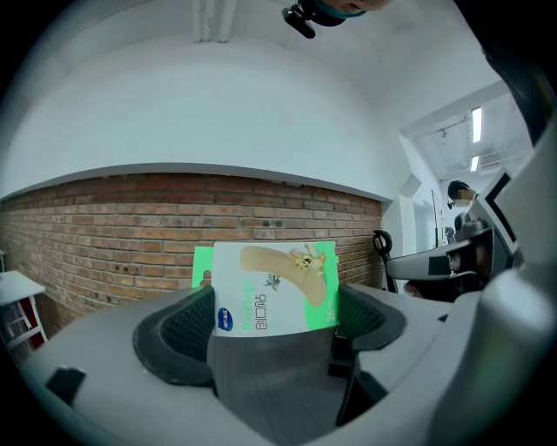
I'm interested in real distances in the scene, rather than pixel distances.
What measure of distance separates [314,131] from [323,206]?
1.561 feet

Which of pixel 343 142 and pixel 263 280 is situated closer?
pixel 263 280

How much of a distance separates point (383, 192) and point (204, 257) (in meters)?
1.279

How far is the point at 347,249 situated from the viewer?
0.870 meters

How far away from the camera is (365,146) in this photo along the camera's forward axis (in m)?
0.900

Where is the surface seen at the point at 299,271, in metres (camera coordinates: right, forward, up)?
(0.014, 0.086, -0.036)

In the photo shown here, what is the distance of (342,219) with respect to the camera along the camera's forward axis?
88.2 centimetres

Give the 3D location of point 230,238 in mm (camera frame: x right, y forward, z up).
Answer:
(-234, 607, -92)

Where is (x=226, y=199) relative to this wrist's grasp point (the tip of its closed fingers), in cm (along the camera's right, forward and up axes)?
(-26.5, 51.0, 14.9)

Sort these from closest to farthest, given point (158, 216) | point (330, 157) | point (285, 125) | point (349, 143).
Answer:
point (158, 216), point (285, 125), point (330, 157), point (349, 143)

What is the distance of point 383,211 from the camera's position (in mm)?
1089

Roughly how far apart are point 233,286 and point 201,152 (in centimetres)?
58.4

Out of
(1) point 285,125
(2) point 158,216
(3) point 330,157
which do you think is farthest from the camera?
(3) point 330,157

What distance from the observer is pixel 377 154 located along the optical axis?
3.186 ft

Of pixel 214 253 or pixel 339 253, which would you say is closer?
pixel 214 253

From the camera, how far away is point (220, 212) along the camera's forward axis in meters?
0.604

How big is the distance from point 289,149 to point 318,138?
9.63 inches

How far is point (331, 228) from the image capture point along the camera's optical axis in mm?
835

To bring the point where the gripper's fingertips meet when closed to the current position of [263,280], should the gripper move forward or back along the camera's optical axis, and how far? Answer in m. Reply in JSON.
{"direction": "back", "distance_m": 0.029}

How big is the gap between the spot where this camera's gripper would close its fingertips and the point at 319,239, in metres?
0.729

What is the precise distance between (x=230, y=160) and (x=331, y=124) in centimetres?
76.4

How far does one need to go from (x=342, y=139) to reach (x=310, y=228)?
26.44 inches

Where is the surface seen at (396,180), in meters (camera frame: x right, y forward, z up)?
(1.084, 0.942, 0.354)

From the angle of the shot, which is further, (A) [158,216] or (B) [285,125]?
(B) [285,125]

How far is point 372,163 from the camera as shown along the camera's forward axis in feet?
2.989

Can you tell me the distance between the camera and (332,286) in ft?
0.277

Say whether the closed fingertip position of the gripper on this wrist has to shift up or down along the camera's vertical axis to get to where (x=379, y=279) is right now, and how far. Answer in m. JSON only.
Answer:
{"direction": "down", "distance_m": 0.518}
